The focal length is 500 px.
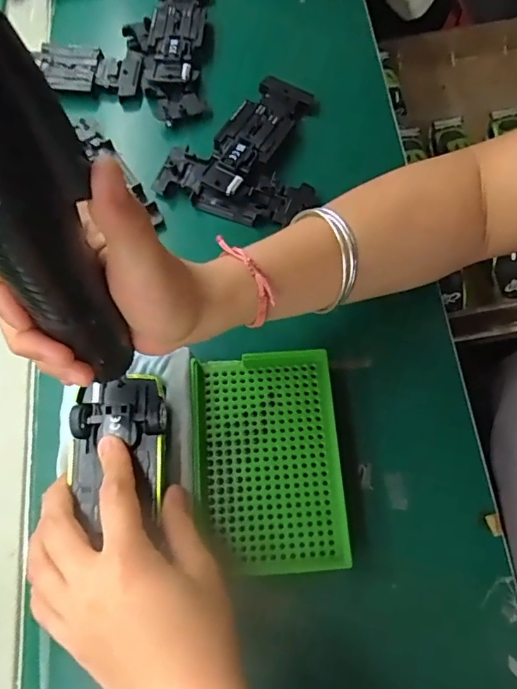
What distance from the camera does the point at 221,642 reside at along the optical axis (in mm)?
224

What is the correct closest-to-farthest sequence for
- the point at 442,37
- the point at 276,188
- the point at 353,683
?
the point at 353,683 → the point at 276,188 → the point at 442,37

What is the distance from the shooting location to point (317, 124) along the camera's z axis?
0.450 m

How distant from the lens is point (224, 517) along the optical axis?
0.305 metres

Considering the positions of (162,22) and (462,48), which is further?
(462,48)

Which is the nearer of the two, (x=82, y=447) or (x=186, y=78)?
(x=82, y=447)

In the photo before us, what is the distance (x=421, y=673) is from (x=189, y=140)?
43.5cm

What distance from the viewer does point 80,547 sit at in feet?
0.798

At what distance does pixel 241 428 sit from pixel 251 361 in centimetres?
4.6

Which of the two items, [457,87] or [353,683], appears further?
[457,87]

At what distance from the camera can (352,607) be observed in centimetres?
30.7

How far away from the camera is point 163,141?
1.482ft

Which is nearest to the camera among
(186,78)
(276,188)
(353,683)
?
(353,683)

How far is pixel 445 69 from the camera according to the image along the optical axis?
0.769m

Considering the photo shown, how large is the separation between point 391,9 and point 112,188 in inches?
29.79

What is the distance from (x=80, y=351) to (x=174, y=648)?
14.0 cm

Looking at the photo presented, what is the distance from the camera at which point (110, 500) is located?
0.250 meters

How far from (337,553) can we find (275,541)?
0.038m

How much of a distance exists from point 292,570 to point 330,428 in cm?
9.0

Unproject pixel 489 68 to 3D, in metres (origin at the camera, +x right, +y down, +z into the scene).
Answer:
(0.345, -0.409, 0.770)

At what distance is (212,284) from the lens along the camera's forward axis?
252mm

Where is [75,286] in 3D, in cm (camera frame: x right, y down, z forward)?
(-7.4, -2.3, 20.8)

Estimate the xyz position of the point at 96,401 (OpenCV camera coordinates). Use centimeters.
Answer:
(-9.7, 3.6, 30.4)
